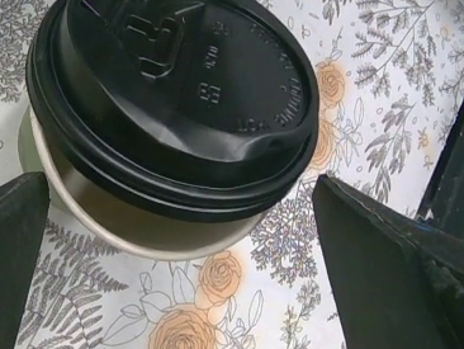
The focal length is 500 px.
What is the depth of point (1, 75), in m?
0.236
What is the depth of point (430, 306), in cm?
8.1
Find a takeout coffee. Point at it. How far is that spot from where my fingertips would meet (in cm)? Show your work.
Where the fingertips would meet: at (180, 186), depth ≈ 14.9 cm
Takeout coffee: at (167, 127), depth ≈ 12.1 cm
Ahead = object depth - fingertip depth = 12.1 - 14.9 = -2.8 cm
Right of the fingertips ≈ -0.3 cm
Down from the fingertips ≈ -1.8 cm
Straight-line distance = √(ahead² + right² + down²) = √((-2.8)² + (-0.3)² + (-1.8)²) = 3.3 cm
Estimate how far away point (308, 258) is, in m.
0.306
